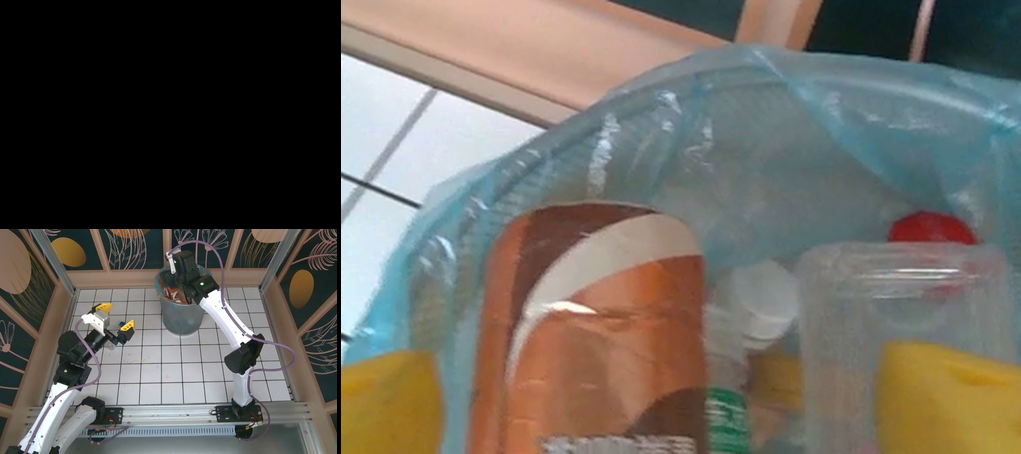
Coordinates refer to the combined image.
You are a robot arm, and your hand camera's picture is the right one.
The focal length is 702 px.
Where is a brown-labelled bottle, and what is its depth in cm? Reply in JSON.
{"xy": [596, 365], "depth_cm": 15.3}
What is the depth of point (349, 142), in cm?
52.8
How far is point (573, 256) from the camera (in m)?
0.166
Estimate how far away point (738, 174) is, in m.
0.226
